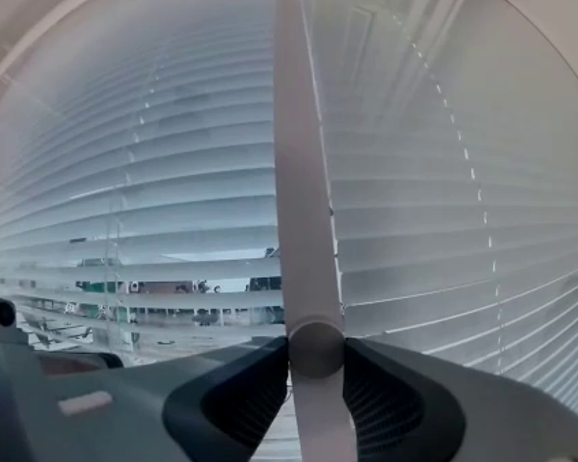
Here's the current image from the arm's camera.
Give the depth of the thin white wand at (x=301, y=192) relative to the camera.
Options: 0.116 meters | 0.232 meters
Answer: 0.116 meters
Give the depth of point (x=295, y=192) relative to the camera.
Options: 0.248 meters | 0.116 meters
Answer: 0.116 meters
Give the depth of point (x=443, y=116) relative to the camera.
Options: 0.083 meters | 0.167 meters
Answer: 0.167 meters
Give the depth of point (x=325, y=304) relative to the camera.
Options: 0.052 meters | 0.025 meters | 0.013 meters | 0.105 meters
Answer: 0.105 meters
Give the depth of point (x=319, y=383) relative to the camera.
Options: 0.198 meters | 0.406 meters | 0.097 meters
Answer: 0.097 meters
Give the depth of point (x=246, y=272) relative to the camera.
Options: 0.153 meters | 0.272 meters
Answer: 0.153 meters
